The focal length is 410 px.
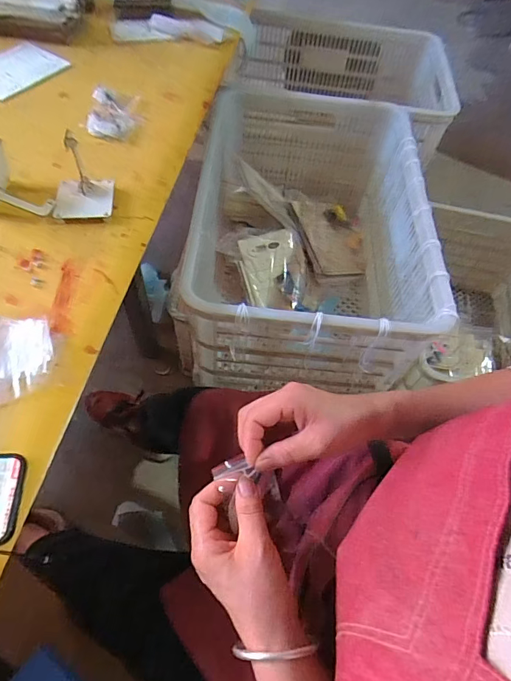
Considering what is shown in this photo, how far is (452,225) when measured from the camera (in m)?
1.255

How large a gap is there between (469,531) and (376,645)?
0.292ft

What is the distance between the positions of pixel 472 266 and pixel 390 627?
133.2cm

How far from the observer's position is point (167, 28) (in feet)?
2.729

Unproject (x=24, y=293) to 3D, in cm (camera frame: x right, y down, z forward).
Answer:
(-27.4, -5.6, 48.7)

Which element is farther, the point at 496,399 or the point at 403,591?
the point at 496,399

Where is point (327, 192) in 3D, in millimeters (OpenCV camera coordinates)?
(189, -388, 1077)

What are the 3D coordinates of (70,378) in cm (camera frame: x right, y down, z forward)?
(-19.7, 4.0, 43.6)

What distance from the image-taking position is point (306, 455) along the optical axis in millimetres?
377

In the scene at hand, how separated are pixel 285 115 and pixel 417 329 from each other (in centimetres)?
64.8

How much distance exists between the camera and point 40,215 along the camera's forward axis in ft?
1.761

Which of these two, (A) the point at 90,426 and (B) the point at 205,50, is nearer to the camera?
(B) the point at 205,50

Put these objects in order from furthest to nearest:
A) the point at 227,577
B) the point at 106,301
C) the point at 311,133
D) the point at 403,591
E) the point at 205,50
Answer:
the point at 311,133
the point at 205,50
the point at 106,301
the point at 227,577
the point at 403,591

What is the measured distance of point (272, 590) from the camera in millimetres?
332

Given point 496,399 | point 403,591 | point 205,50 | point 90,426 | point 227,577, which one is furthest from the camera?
point 90,426

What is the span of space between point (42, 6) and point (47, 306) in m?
0.669

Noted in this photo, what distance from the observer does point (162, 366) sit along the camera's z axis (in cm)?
124.9

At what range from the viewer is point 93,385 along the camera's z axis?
3.892 feet

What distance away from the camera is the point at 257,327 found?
627 mm

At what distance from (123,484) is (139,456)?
0.083m

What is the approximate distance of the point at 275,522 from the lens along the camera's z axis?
49.8cm

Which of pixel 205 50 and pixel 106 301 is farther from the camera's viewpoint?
pixel 205 50

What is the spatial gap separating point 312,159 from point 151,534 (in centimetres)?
102.8
